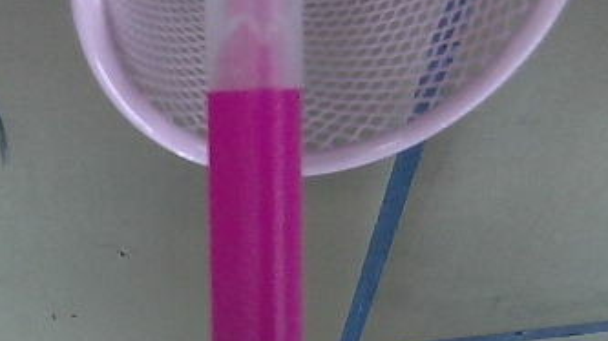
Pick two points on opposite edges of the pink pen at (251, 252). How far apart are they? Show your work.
Physical span ≈ 1.4 cm
Endpoints: (211, 252), (302, 252)
Span in pixels = 302 - 211 = 91 px
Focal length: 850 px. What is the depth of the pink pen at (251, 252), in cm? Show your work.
Depth = focal length * physical span / span in pixels = 850 * 1.4 / 91 = 13.1 cm
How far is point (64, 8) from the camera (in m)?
0.250
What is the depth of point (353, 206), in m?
0.338
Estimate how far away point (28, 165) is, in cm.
29.4
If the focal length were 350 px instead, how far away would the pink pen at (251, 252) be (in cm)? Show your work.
Depth = focal length * physical span / span in pixels = 350 * 1.4 / 91 = 5.4 cm
